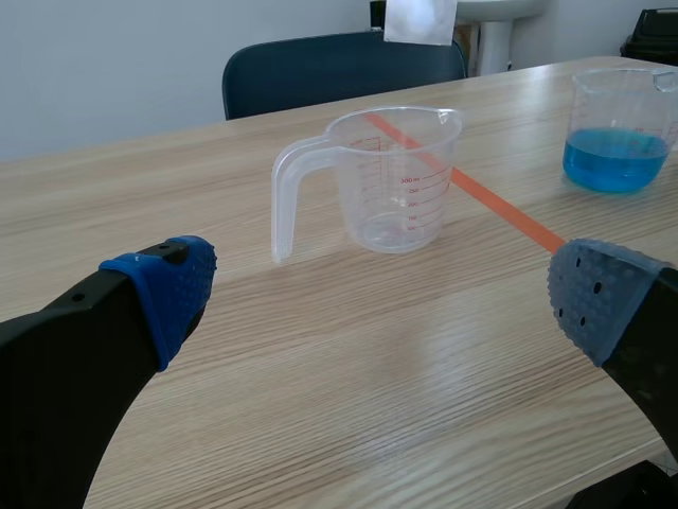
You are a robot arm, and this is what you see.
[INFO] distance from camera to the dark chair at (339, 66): 74.6 cm
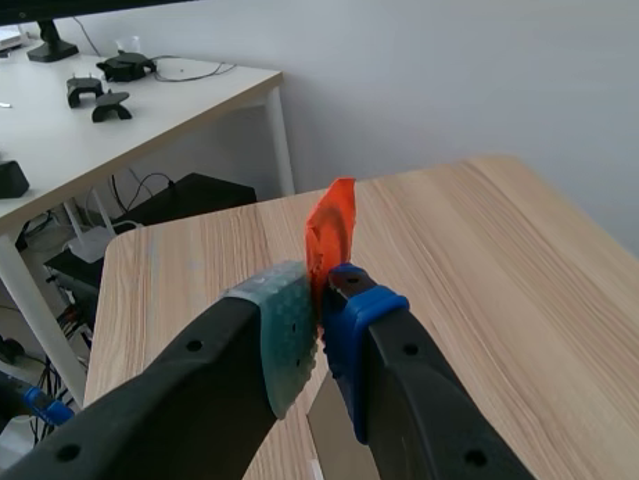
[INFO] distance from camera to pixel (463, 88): 104.2 cm
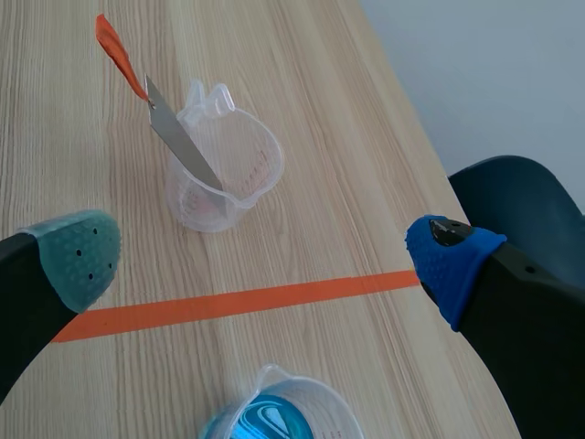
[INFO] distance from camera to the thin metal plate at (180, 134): 27.7 cm
